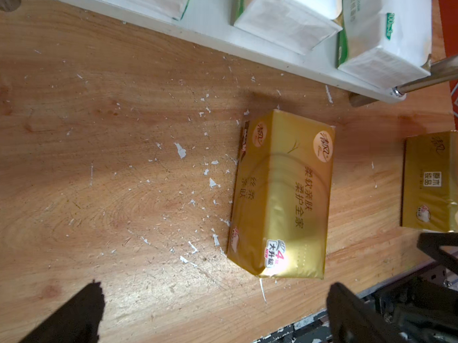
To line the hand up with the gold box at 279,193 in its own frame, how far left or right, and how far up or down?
right: 6.7 cm / down: 3.5 cm

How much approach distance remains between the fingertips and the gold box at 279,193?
around 12.3 cm

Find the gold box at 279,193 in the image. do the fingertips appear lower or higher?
lower

